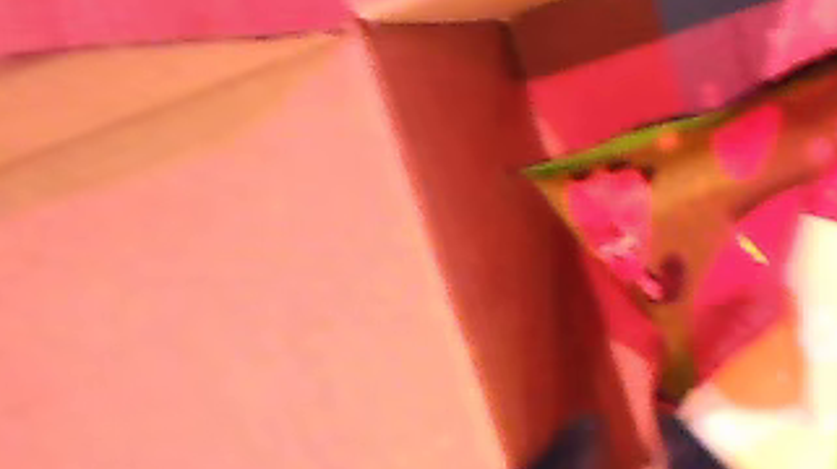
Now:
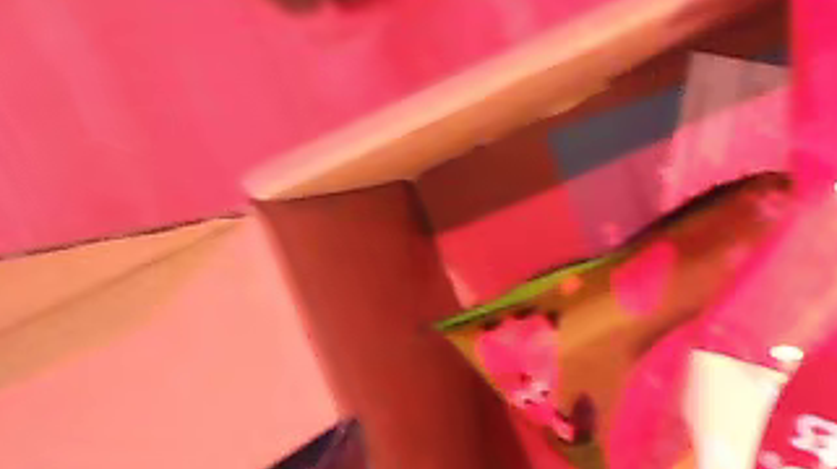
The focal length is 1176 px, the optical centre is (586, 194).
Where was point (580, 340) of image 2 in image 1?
[675, 198]
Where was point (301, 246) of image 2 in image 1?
[400, 73]
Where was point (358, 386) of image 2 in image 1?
[448, 224]
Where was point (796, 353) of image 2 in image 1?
out of view
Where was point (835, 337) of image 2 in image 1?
out of view
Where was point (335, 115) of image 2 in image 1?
out of view
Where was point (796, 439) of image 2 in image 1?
out of view
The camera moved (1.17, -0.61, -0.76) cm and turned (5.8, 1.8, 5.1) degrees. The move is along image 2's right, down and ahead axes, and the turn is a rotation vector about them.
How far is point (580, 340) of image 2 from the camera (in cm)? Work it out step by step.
Match in image 1: (675, 198)
Lens distortion: small
Corrected for the turn = (675, 198) rotated by (-5.8, -1.8, -5.1) degrees = (644, 311)
Parallax in x = 644 - 580 = 64 px
Pixels from centre = 644 - 586 = 58 px
Depth = (focal length * move right - pixels from centre * move ahead) / parallax = (1176 * 1.17 - 58 * (-0.76)) / 64 = (1375.92 - (-44.08)) / 64 = 1420 / 64 = 22.2 cm
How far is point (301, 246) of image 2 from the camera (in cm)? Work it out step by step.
Match in image 1: (400, 73)
Lens distortion: small
Corrected for the turn = (400, 73) rotated by (-5.8, -1.8, -5.1) degrees = (358, 211)
Parallax in x = 358 - 301 = 57 px
Pixels from centre = 358 - 586 = -228 px
Depth = (focal length * move right - pixels from centre * move ahead) / parallax = (1176 * 1.17 - (-228) * (-0.76)) / 57 = (1375.92 - 173.28) / 57 = 1202.64 / 57 = 21.1 cm
